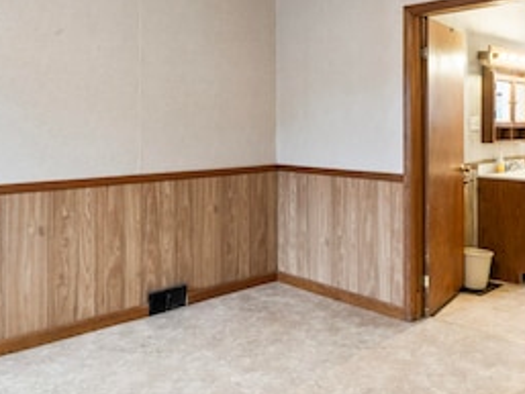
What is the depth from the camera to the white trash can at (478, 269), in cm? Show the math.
Edge pixels: (478, 247), (478, 291)
True span parallel to the image plane ≈ 35.2 cm
Apparent span = 291 − 247 = 44 px
Focal length ≈ 560 px
Distance = focal length × true span / apparent span = 560 × 35.2 / 44 = 448.0 cm
